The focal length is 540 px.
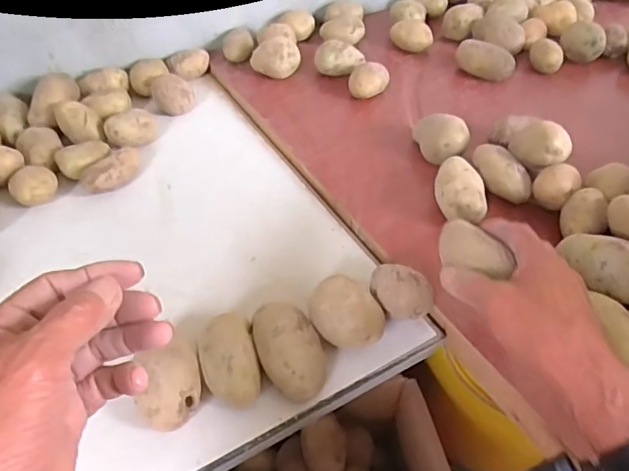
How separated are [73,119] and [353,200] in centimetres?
35.5

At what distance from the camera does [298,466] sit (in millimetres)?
651

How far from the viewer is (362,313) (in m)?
0.469

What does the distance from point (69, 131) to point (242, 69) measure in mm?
272

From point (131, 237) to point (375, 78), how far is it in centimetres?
38.6

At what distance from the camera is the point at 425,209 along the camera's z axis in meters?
0.599

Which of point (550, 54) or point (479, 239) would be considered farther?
point (550, 54)

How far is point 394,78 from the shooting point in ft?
2.609

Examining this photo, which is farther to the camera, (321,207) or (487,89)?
(487,89)

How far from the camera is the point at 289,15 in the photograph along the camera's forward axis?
2.788 feet

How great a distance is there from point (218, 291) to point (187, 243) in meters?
0.076

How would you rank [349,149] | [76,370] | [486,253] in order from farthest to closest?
[349,149], [486,253], [76,370]

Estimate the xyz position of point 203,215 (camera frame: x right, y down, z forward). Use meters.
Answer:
(-0.127, -0.024, 0.615)

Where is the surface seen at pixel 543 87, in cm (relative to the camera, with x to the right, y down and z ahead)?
(34.7, -22.5, 81.3)

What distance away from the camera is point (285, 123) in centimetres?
71.8

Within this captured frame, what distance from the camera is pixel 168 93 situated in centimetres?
72.5

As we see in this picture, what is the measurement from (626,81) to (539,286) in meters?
0.641

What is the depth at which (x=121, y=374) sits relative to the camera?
11.72 inches

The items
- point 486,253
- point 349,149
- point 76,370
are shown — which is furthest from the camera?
point 349,149

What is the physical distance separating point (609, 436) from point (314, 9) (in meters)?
0.757

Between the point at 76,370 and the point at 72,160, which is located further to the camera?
the point at 72,160

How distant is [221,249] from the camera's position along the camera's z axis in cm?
58.3

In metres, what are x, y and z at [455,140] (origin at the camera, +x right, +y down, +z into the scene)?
(0.166, -0.112, 0.630)
